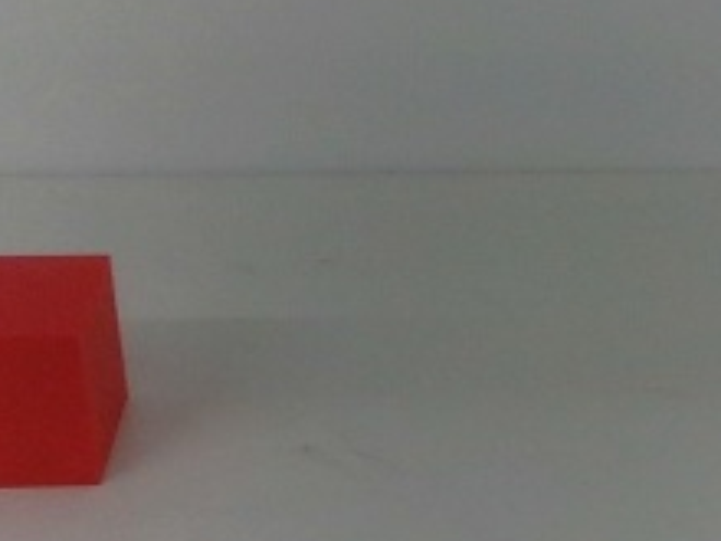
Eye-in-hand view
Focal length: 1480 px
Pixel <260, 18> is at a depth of 62 centimeters.
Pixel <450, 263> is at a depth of 56 centimeters.
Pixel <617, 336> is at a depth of 51 centimeters.
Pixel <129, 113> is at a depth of 64 centimeters.
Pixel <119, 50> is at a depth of 63 centimeters.
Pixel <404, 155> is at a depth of 65 centimeters.
